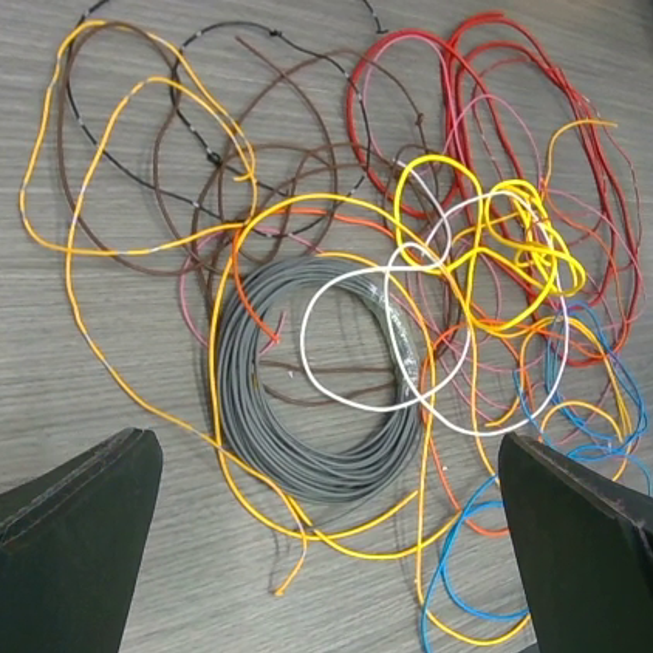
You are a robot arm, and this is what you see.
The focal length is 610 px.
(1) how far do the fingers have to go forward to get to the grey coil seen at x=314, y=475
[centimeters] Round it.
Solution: roughly 6 cm
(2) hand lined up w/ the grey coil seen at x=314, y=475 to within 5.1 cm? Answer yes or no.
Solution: no
